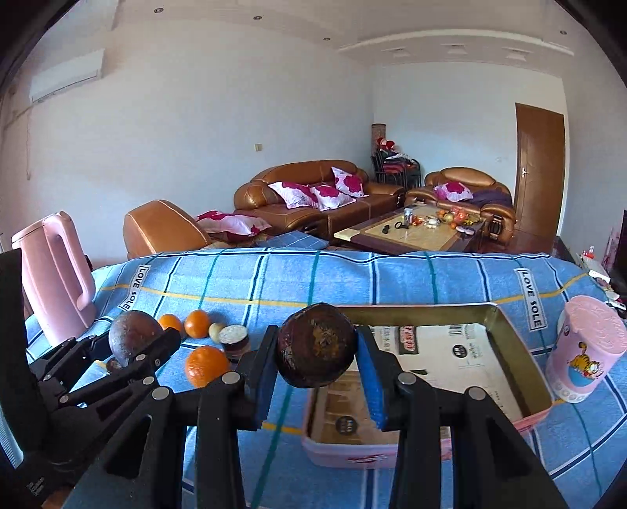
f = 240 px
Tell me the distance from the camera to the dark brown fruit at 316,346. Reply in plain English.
The dark brown fruit at 316,346 lies at roughly 3.9 inches from the camera.
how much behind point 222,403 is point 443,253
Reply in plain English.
Point 443,253 is farther from the camera than point 222,403 by 9.8 inches.
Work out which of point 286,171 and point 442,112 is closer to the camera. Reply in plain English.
In the comparison between point 286,171 and point 442,112, the closer to the camera is point 286,171.
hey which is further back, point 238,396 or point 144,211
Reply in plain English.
Of point 238,396 and point 144,211, the one sitting further away is point 144,211.
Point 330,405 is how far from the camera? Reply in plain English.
The distance between the lens and point 330,405 is 7.4 inches.
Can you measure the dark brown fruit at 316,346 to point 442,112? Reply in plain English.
The dark brown fruit at 316,346 and point 442,112 are 171.8 inches apart.
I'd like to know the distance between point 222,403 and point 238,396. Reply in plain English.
distance from point 222,403 to point 238,396 is roughly 0.3 inches
